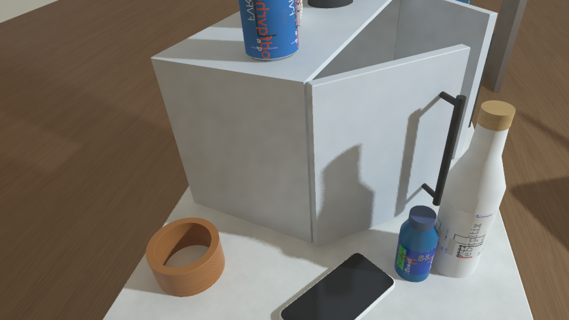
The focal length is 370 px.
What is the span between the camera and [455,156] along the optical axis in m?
0.663

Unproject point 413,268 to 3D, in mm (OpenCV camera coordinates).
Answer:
(160, 134, 461)

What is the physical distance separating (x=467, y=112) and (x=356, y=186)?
26.2 cm

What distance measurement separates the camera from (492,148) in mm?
374

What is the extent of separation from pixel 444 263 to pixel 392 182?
0.398 feet

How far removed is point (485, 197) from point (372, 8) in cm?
34.0

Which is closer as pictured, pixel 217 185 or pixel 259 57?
pixel 259 57

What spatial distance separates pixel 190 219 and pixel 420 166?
0.330 metres

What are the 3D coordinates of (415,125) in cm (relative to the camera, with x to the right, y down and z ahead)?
(16.4, -4.3, 46.8)

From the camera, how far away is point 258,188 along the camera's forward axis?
526 mm

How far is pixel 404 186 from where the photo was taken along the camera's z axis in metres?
0.529

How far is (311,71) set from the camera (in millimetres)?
409

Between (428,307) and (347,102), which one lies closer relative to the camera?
(347,102)

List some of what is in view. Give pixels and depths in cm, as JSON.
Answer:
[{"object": "bottle", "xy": [473, 193], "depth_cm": 39.7}, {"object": "phone", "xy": [342, 293], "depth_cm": 46.4}]

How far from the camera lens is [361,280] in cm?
47.5

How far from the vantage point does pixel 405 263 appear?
46.5cm

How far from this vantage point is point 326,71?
835 mm

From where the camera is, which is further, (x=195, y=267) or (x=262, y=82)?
(x=195, y=267)
